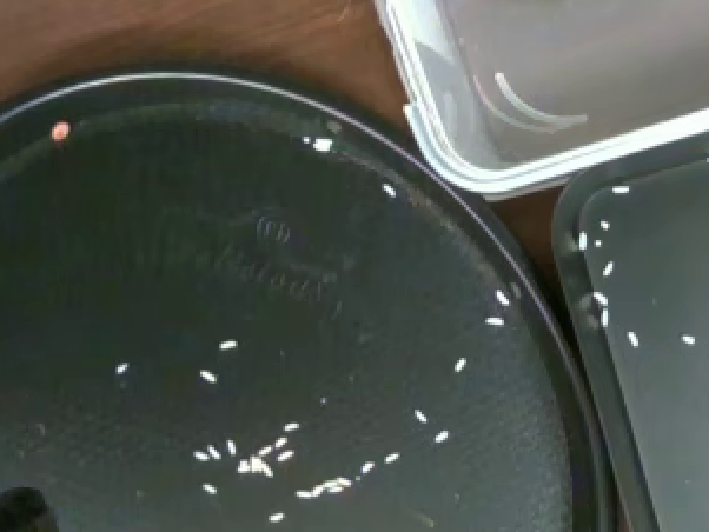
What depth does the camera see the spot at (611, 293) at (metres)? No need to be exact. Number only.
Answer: 0.29
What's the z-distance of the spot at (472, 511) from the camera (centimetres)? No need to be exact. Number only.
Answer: 31
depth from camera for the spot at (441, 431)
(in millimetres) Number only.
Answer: 307
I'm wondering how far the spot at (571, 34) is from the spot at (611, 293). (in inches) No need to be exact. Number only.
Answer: 4
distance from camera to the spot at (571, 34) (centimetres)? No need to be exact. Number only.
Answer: 28
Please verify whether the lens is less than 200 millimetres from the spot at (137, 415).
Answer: no
